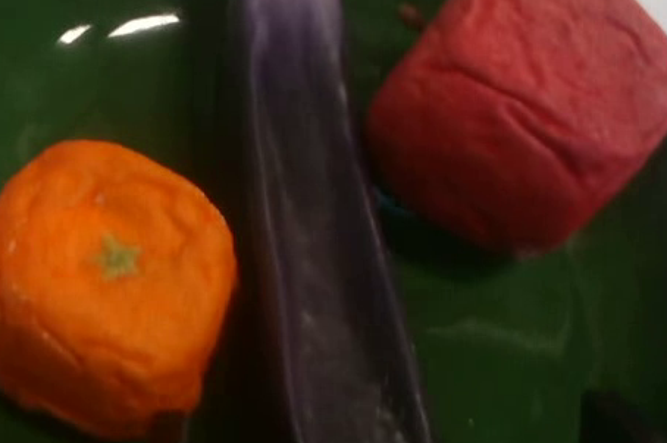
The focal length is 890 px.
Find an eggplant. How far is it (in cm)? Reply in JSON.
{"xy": [351, 408], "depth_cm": 18.9}
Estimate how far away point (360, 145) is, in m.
0.22
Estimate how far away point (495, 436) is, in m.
0.23
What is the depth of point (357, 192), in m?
0.21
